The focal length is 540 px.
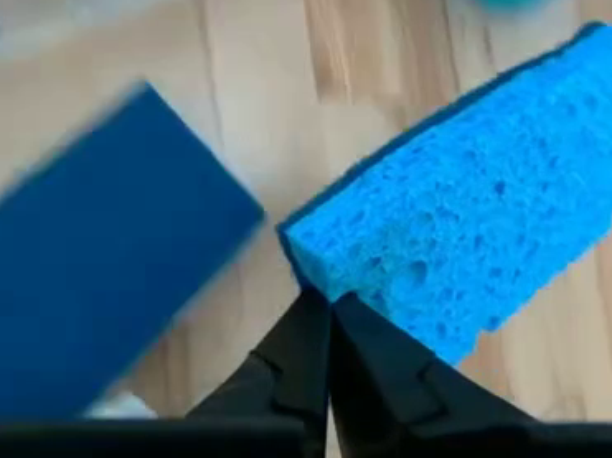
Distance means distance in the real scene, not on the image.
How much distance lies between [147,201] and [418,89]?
13.9 cm

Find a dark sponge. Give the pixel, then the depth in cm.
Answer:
(63, 284), 15.6 cm

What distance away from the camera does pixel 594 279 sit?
11.39 inches

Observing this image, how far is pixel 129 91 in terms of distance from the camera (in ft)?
0.609

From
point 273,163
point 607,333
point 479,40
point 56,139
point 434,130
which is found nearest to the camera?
point 434,130

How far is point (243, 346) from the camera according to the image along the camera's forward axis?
19.6cm

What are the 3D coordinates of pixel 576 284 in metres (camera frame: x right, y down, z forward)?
(0.138, 0.028, 0.282)

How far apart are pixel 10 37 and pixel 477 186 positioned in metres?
0.153

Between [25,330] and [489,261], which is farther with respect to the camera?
[25,330]

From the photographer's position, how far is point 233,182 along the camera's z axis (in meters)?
0.185

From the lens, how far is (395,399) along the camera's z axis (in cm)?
6.4

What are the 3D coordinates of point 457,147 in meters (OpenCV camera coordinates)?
(0.032, -0.017, 0.115)

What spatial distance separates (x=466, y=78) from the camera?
0.261m

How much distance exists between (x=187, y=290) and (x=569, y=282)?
0.203 metres

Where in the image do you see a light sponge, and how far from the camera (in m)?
(485, 218), 0.124 m

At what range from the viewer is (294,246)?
0.337ft

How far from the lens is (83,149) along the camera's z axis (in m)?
0.162

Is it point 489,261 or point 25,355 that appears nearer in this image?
point 489,261

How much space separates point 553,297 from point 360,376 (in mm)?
228
